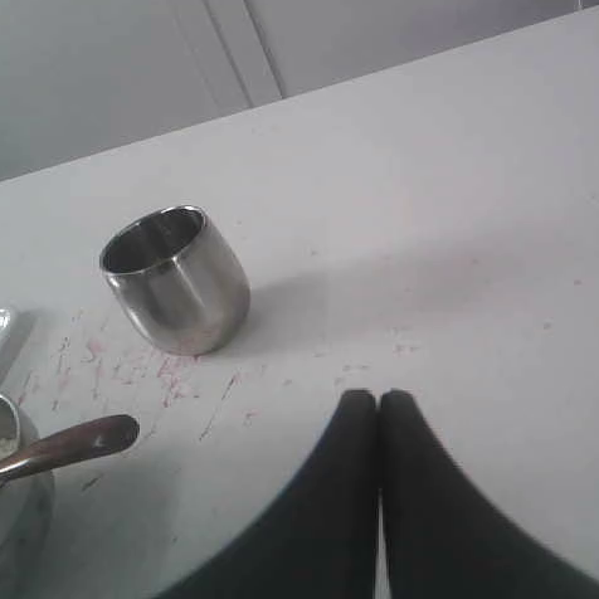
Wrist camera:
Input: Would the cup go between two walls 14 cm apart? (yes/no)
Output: yes
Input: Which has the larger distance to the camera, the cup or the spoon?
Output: the cup
